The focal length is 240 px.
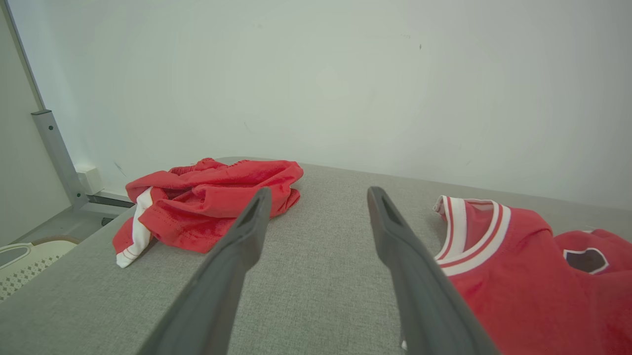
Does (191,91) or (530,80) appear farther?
(191,91)

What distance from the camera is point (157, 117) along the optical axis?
2.240ft

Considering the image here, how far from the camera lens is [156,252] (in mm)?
263

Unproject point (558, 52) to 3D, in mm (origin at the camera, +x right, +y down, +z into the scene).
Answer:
(509, -285, 476)

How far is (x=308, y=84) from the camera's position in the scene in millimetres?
581

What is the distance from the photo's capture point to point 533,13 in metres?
0.456

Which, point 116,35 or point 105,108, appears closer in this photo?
point 116,35

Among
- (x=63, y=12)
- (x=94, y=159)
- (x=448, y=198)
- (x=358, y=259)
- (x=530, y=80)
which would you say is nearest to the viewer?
(x=358, y=259)

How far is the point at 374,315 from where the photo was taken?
0.697ft

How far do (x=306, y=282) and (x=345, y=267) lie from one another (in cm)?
4.5

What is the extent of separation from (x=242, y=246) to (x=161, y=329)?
0.105 feet

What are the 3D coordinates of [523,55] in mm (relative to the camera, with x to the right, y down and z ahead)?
(438, -281, 490)

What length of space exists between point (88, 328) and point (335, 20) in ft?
2.067

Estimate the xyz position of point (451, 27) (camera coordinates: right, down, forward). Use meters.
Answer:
(0.281, -0.336, 0.490)

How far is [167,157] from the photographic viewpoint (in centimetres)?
73.6

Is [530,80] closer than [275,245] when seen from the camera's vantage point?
No

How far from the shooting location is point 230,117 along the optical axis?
648mm

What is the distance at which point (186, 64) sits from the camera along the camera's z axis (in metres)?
0.608

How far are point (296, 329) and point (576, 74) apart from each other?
740mm

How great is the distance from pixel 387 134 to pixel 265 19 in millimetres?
389

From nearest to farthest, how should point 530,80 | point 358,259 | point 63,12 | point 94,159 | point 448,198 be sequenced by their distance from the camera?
point 358,259
point 448,198
point 530,80
point 63,12
point 94,159

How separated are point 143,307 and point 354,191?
30.2cm

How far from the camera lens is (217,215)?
0.856 feet
